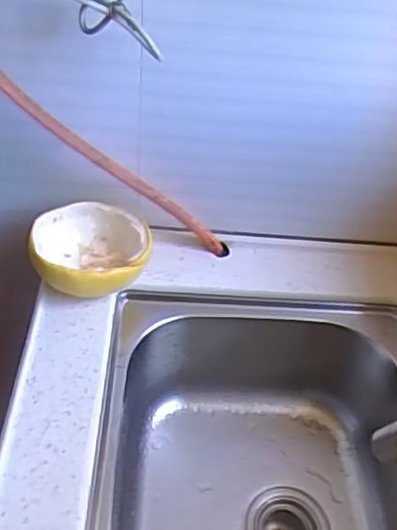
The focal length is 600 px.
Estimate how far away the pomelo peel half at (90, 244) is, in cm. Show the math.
Edge pixels: (28, 247), (152, 247)
Physical size ≈ 16.2 cm
Size in the image = 152 − 28 = 124 px
Distance from the camera = focal length × physical size / size in the image = 600 × 16.2 / 124 = 78.4 cm
